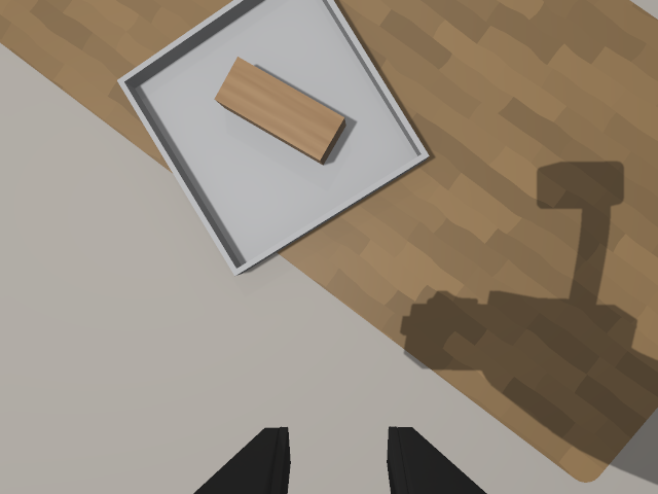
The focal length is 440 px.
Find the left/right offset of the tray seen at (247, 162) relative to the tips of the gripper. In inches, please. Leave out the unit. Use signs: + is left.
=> 2.3
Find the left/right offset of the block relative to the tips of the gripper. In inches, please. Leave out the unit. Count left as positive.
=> 1.3
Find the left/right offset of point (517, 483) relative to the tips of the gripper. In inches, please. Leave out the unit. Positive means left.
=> -4.8
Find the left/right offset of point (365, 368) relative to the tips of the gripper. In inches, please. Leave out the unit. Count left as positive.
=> -0.8
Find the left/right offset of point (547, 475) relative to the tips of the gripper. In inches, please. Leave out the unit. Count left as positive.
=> -5.5
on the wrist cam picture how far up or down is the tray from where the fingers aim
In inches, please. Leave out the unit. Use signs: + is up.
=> 1.0
